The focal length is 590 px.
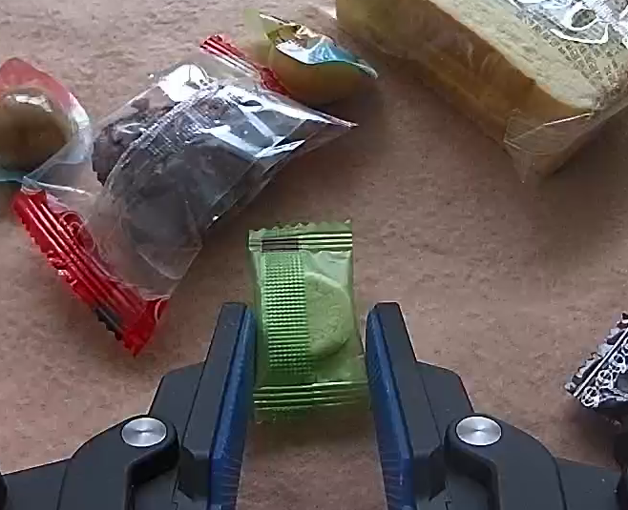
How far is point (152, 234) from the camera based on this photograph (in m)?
0.130

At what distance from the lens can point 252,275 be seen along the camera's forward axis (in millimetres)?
133

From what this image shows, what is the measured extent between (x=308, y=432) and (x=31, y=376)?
0.219 ft

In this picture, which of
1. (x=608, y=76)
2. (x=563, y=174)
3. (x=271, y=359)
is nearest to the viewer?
(x=271, y=359)

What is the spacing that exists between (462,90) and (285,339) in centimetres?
9.3

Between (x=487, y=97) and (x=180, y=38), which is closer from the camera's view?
(x=487, y=97)

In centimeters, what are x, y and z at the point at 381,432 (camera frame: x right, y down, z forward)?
(1.1, 3.0, 9.5)

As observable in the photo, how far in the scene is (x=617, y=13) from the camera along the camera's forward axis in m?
0.159

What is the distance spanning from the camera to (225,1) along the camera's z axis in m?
0.196

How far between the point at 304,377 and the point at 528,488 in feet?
0.200

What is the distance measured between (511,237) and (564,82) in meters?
0.045

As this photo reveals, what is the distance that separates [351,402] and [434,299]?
0.119 ft

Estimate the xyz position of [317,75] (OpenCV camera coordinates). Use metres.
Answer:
(0.001, -0.049, 0.156)

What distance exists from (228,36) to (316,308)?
0.108 m

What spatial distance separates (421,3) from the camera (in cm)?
15.9

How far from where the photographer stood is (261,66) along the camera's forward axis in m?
0.164

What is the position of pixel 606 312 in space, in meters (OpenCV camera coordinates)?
(0.077, 0.017, 0.142)

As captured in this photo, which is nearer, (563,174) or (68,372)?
(68,372)

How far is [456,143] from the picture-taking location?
17.0 cm

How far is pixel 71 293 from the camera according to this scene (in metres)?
0.140

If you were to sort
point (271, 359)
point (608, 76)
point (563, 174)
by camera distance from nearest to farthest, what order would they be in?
1. point (271, 359)
2. point (608, 76)
3. point (563, 174)

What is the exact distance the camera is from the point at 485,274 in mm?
149
